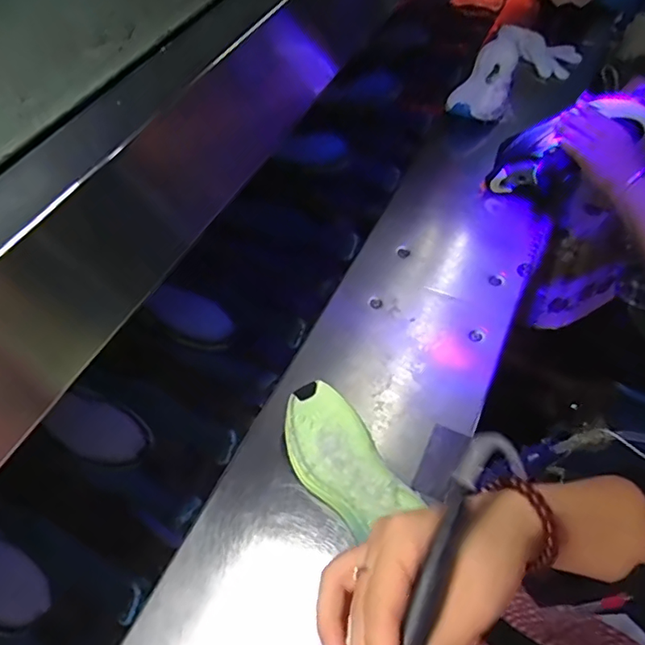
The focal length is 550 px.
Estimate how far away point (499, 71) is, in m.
1.029
